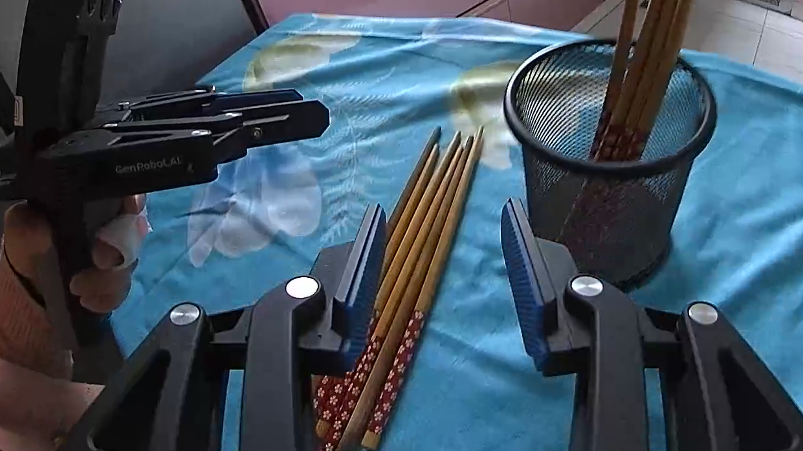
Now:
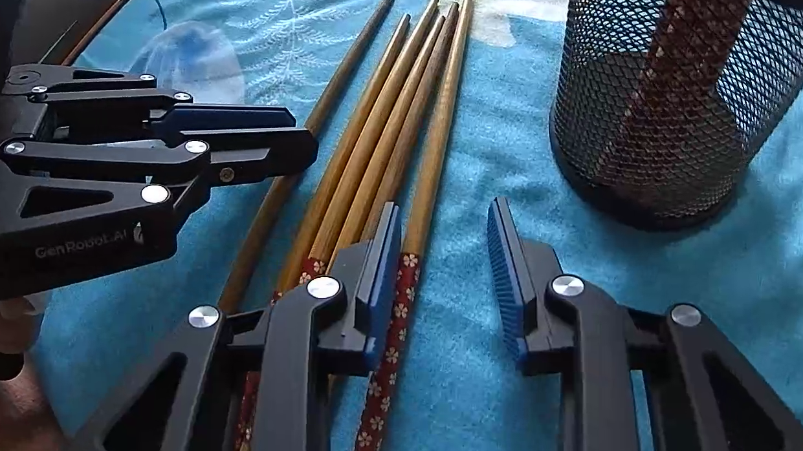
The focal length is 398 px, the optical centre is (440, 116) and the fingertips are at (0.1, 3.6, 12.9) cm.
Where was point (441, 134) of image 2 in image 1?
[452, 228]
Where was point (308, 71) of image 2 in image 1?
[367, 186]
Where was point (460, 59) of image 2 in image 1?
[470, 176]
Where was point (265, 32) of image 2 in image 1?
[333, 153]
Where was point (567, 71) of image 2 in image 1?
[530, 181]
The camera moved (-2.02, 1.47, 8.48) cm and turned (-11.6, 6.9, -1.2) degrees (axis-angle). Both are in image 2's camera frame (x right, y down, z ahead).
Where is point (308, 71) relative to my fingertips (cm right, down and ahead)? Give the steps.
Same point in image 1: (367, 186)
Lens distortion: too large to triangulate
Depth by eye ≈ 18.8 cm
Right of the camera ≈ -6.5 cm
Down from the camera ≈ -2.2 cm
From the fingertips = (right, down, depth) - fingertips = (-6.5, -2.2, 18.8) - (0.1, 3.6, 12.9) = (-6.6, -5.8, 5.9) cm
Between the fingers? no
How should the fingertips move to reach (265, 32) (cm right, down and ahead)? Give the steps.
Same point in image 1: (333, 153)
Lens distortion: too large to triangulate
Depth by eye ≈ 21.4 cm
Right of the camera ≈ -10.3 cm
Down from the camera ≈ -4.9 cm
From the fingertips = (right, down, depth) - fingertips = (-10.3, -4.9, 21.4) - (0.1, 3.6, 12.9) = (-10.4, -8.5, 8.5) cm
Between the fingers? no
